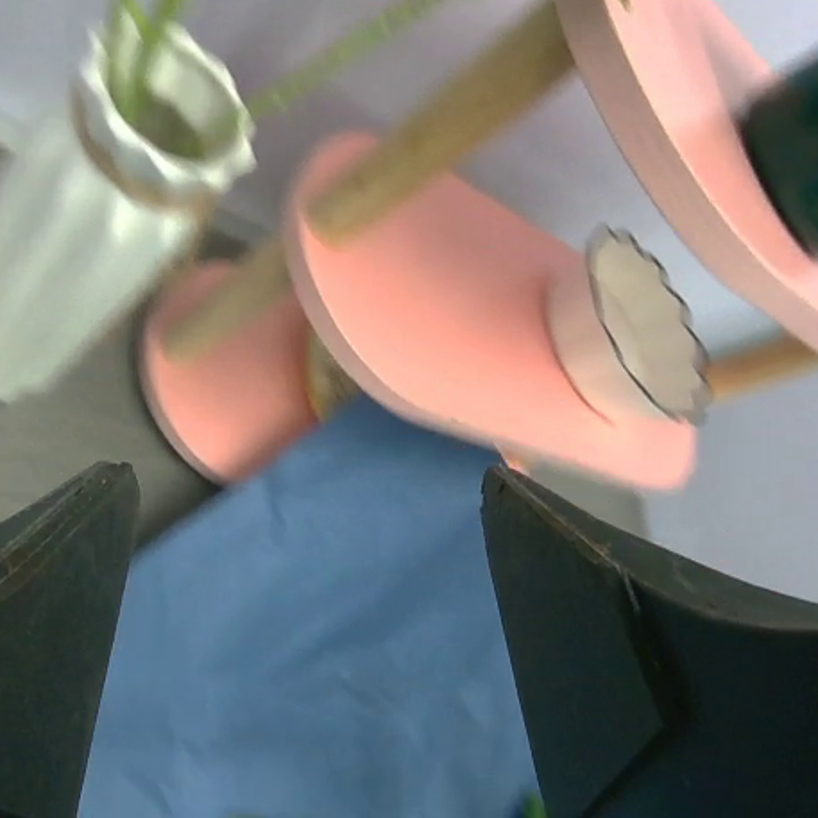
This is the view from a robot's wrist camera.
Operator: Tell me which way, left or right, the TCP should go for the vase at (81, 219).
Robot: Left
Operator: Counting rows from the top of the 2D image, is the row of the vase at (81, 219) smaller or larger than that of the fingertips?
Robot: Smaller
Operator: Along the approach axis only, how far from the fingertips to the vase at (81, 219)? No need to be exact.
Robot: Roughly 15 centimetres
